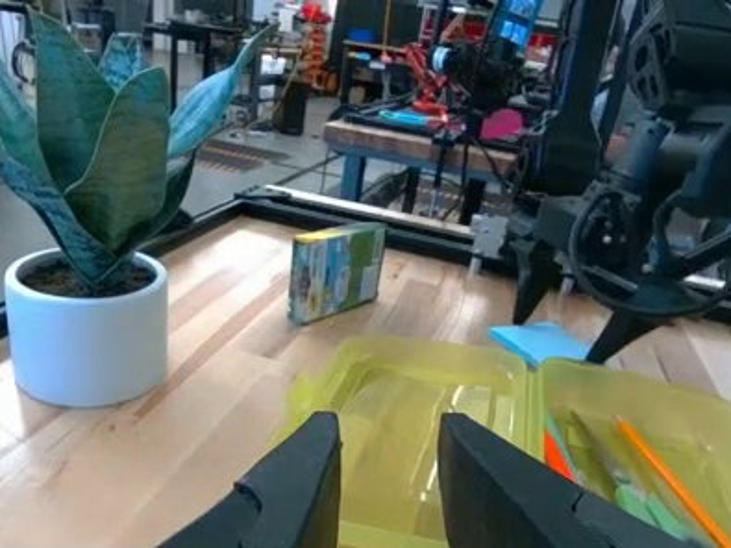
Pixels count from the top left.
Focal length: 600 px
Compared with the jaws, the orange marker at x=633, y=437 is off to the right.
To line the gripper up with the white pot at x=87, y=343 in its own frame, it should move 16.0 centimetres to the left and 6.5 centimetres down.
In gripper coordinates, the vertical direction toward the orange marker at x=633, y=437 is down.
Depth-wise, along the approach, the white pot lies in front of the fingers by 22.8 centimetres.
